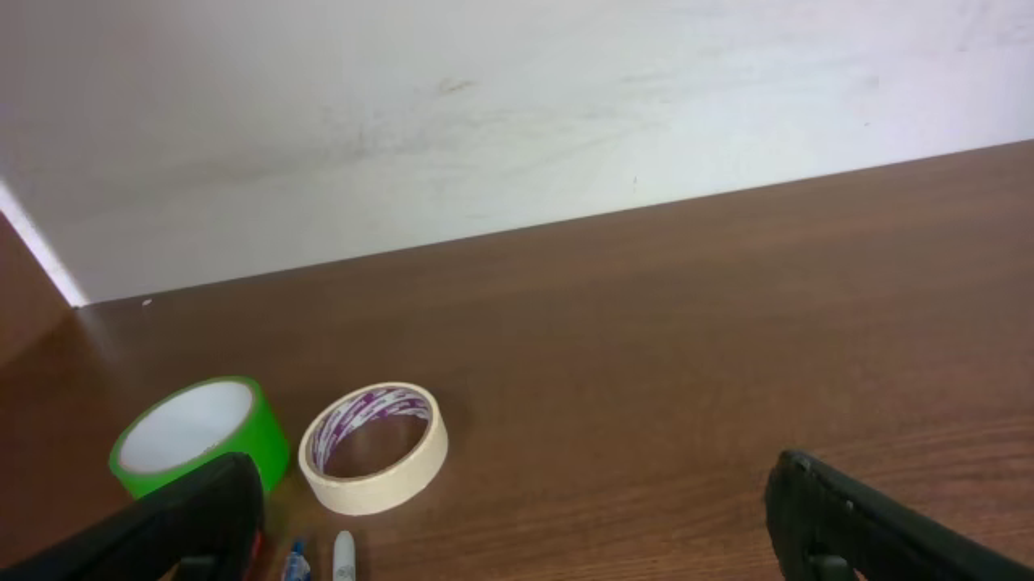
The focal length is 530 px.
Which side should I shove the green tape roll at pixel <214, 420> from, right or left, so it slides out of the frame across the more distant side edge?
left
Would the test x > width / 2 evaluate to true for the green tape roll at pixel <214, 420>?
no
